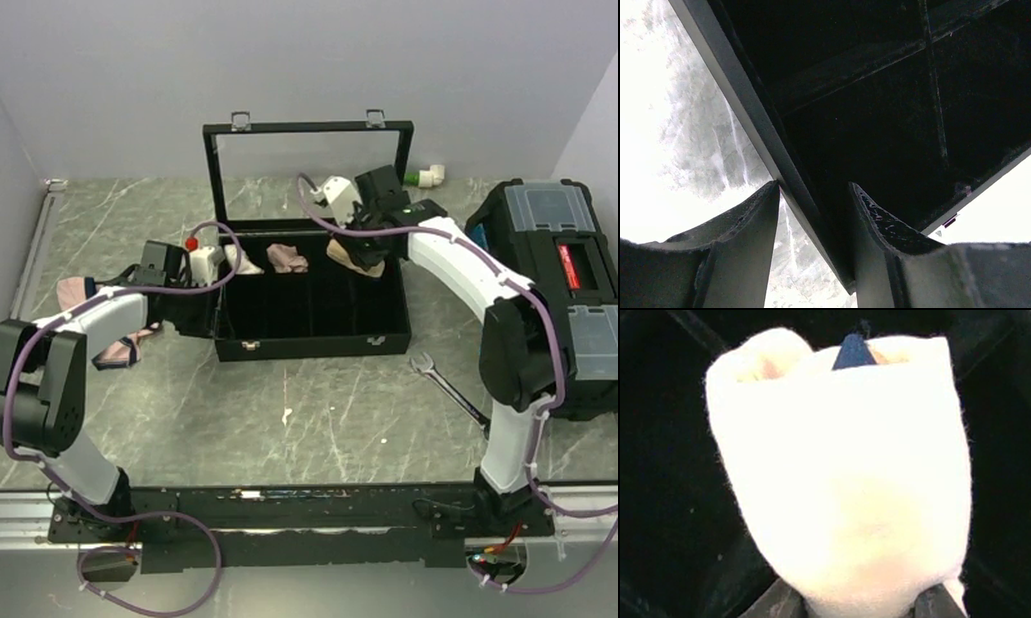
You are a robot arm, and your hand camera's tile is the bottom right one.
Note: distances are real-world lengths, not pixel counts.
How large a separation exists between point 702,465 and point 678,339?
4.9cm

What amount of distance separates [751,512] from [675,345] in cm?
14.4

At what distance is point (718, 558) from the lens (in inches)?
10.10

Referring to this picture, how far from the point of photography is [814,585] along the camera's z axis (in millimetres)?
116

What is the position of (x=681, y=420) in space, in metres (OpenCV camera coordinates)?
(-0.055, -0.017, 0.248)

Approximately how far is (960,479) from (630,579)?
0.573 feet

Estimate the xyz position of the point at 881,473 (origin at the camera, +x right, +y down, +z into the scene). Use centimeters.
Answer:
(1.0, 0.2, 10.6)

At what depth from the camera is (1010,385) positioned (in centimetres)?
24.4

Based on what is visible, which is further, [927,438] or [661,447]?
[661,447]

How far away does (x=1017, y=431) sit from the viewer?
25.3 cm

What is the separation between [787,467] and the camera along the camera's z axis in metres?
0.107

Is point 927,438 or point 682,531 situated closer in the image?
point 927,438

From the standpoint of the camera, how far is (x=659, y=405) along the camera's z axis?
0.806 ft

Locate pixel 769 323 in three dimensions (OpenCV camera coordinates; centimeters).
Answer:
(-2.1, -5.3, 24.2)

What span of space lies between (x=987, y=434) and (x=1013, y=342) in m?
0.051

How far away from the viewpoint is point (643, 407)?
24.5 centimetres

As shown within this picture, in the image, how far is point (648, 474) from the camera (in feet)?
0.821

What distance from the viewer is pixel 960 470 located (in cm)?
11.4

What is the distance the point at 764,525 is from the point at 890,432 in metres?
0.029
